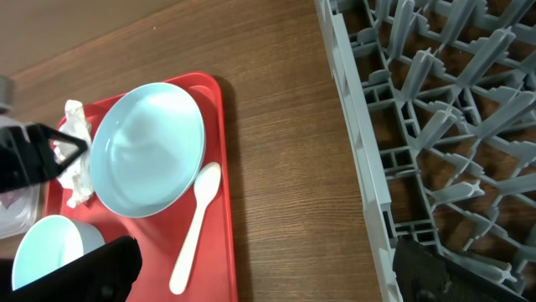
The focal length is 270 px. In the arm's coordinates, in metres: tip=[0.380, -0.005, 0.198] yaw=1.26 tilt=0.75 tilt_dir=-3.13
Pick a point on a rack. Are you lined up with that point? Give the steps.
Rack: pixel (435, 126)
Where the gripper would land, going straight down: (320, 234)
Offset right in the picture ≈ 0.099 m
Offset up in the picture ≈ 0.081 m
Picture right, in the arm's axes = (cos(yaw), sin(yaw)) = (cos(1.26), sin(1.26)) = (0.306, 0.952)
Picture up, in the arm's axes = (-sin(yaw), cos(yaw)) = (-0.952, 0.306)
Move = offset right × picture right + offset up × picture up = 0.099 × (0.306, 0.952) + 0.081 × (-0.952, 0.306) = (-0.047, 0.119) m
Target = tip + move = (0.380, -0.005) + (-0.047, 0.119) = (0.333, 0.114) m
Distance to move = √((-0.047)² + 0.119²) = 0.128 m
Lined up (within 0.02 m)? 0.128 ≥ 0.02, so no
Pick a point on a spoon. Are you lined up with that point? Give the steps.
Spoon: pixel (194, 222)
Where the gripper would land, going straight down: (320, 234)
Offset right in the picture ≈ -0.148 m
Offset up in the picture ≈ 0.011 m
Picture right, in the arm's axes = (cos(yaw), sin(yaw)) = (cos(1.26), sin(1.26)) = (0.306, 0.952)
Picture up, in the arm's axes = (-sin(yaw), cos(yaw)) = (-0.952, 0.306)
Move = offset right × picture right + offset up × picture up = -0.148 × (0.306, 0.952) + 0.011 × (-0.952, 0.306) = (-0.056, -0.138) m
Target = tip + move = (0.380, -0.005) + (-0.056, -0.138) = (0.324, -0.143) m
Distance to move = √((-0.056)² + (-0.138)²) = 0.149 m
Lined up (within 0.02 m)? 0.149 ≥ 0.02, so no
